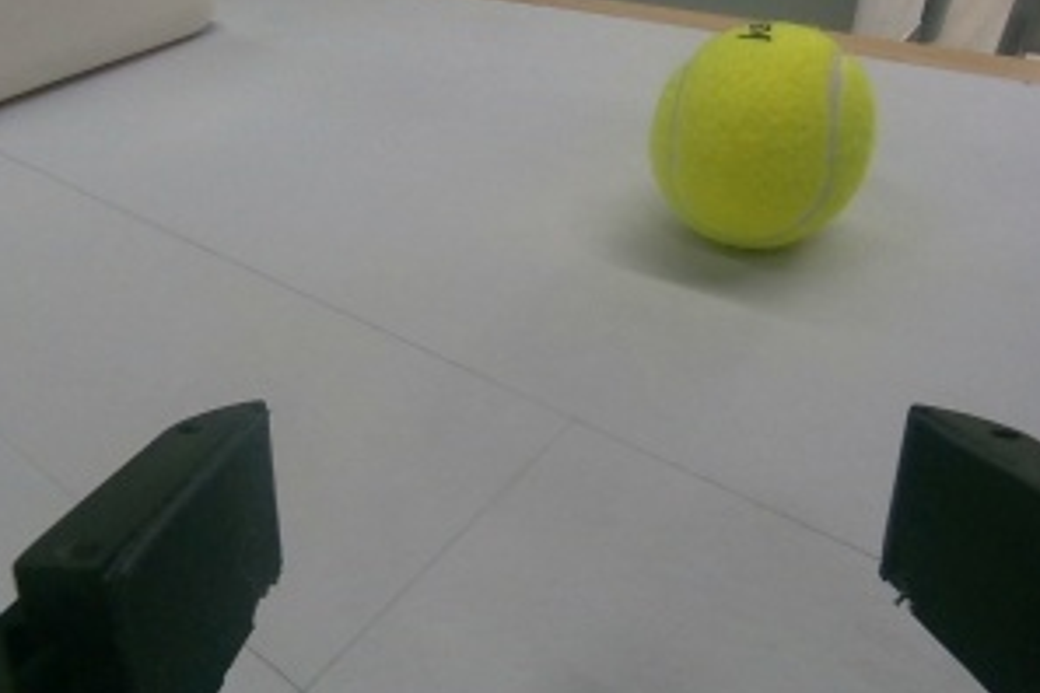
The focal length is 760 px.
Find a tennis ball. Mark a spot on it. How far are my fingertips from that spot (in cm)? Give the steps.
Where the fingertips would meet: at (570, 449), depth: about 11.2 cm
Tennis ball: at (761, 131), depth: about 20.9 cm
Ahead = object depth - fingertip depth = 20.9 - 11.2 = 9.7 cm
Right of the fingertips: about 6.1 cm
Down from the fingertips: about -8.2 cm
Straight-line distance = sqrt(ahead^2 + right^2 + down^2) = sqrt(9.7^2 + 6.1^2 + (-8.2)^2) = 14.1 cm
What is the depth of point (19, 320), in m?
0.245
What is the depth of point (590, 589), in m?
0.159
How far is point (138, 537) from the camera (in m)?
0.066
